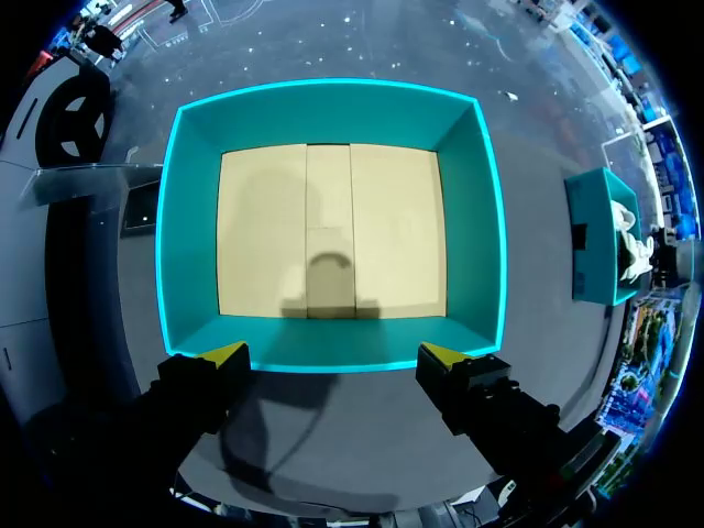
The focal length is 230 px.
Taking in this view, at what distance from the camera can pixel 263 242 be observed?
327 millimetres

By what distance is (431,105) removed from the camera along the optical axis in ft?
0.724

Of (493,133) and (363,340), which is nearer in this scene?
(363,340)

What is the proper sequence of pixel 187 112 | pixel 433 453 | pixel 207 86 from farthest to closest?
1. pixel 433 453
2. pixel 207 86
3. pixel 187 112

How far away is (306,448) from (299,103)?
0.555 m

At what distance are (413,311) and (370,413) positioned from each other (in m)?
0.194

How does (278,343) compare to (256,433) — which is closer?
(278,343)

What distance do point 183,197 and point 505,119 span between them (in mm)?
607

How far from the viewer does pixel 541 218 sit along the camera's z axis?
34.9cm

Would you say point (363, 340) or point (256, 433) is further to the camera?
point (256, 433)

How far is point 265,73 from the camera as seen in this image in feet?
1.064

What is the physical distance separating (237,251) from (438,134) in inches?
13.71

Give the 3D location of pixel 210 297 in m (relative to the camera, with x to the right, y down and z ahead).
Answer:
(-0.197, 0.051, 0.302)

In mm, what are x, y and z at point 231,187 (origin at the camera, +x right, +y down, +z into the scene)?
(-177, -119, 323)

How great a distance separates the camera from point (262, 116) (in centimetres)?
24.2

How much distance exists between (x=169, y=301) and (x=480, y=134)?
0.400 metres

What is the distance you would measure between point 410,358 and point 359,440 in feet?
0.902

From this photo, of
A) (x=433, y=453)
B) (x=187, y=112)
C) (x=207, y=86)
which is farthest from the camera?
(x=433, y=453)

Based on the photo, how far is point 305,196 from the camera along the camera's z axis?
328 mm

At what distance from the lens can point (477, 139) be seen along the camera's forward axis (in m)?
0.213

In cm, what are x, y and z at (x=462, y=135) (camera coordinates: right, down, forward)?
(15.7, -16.8, 24.6)

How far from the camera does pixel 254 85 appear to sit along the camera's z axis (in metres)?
0.324

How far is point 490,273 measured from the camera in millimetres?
225
